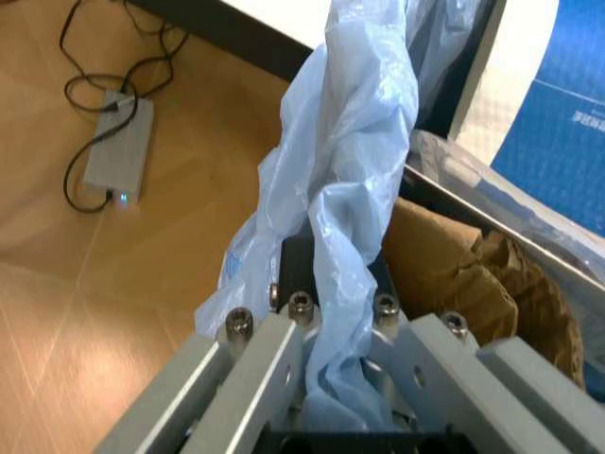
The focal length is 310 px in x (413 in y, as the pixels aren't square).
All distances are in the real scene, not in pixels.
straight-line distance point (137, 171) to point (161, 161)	3.4 inches.
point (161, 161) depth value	38.4 inches.
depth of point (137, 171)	35.7 inches.
